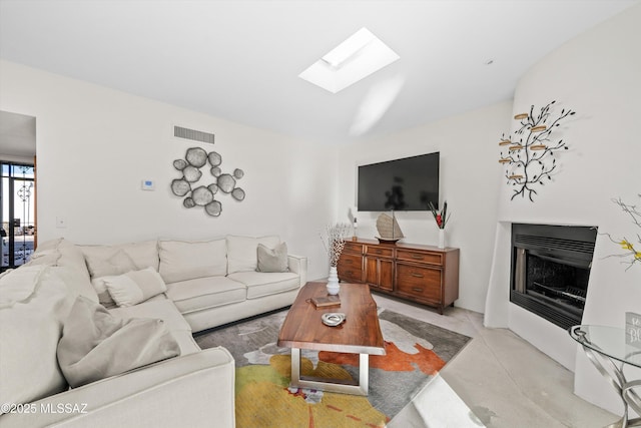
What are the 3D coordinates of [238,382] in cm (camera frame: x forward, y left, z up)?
(178, 57, -118)

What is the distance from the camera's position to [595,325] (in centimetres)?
162

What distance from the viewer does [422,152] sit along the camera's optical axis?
376cm

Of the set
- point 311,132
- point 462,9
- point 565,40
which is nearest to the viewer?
point 462,9

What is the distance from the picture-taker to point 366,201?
4344 millimetres

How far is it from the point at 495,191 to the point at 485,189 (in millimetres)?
110

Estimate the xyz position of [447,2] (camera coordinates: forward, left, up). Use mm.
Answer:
(1598, -797, 1330)

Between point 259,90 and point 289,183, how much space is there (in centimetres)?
176

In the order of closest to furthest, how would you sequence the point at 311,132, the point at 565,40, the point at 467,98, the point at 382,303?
the point at 565,40, the point at 467,98, the point at 382,303, the point at 311,132

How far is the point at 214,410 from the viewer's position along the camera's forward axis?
0.89 m

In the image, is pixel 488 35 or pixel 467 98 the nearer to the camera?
pixel 488 35

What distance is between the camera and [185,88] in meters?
2.73

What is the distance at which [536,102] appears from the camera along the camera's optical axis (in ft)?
7.66

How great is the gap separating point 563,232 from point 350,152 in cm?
333

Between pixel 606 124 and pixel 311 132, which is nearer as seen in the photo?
pixel 606 124

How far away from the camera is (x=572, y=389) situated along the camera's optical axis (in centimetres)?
178

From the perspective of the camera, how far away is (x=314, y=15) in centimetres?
171

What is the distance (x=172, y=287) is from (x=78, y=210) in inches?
49.0

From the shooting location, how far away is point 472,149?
3.26 meters

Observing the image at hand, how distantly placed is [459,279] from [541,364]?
1.33 m

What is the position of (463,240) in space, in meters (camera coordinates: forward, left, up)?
(3.34, -1.88, -0.34)

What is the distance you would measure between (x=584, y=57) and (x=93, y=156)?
175 inches

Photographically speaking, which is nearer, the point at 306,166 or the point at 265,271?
the point at 265,271
